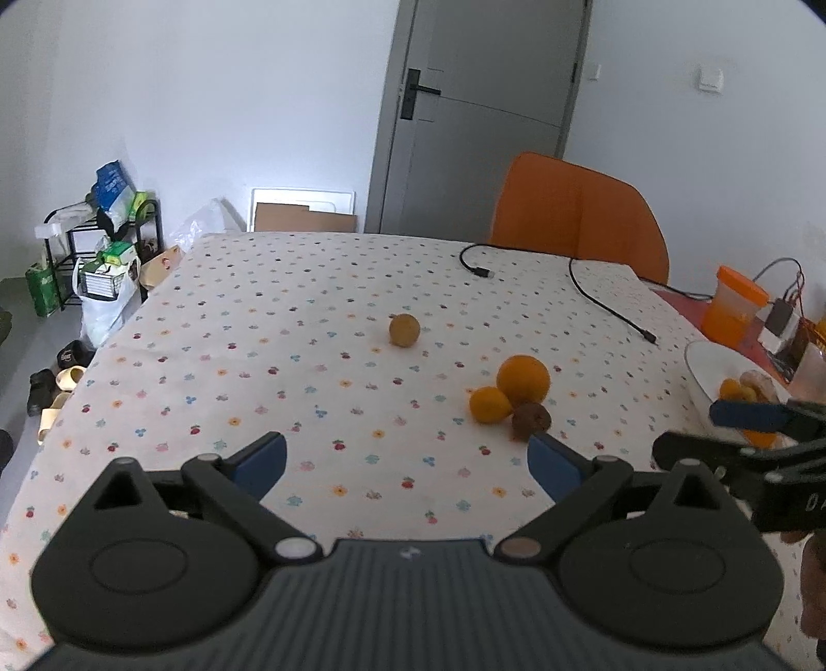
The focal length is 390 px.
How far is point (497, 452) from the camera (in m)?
0.225
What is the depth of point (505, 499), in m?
0.196
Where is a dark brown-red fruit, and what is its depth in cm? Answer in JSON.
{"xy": [532, 419], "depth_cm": 22.8}
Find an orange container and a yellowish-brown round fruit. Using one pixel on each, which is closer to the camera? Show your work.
Orange container: at (731, 305), depth ≈ 41.9 cm
Yellowish-brown round fruit: at (404, 331), depth ≈ 29.7 cm
Depths: 29.7 < 41.9
Closer: yellowish-brown round fruit
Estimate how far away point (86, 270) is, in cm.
110.8
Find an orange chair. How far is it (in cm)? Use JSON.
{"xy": [578, 217], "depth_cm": 75.5}
